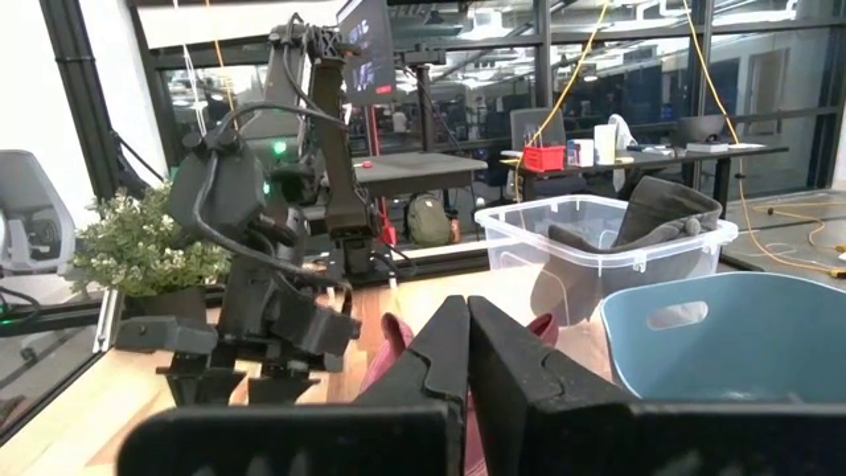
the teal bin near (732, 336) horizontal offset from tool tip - Right by 10 inches
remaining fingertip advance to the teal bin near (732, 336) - 9 inches
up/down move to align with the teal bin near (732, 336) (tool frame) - Down by 6 inches
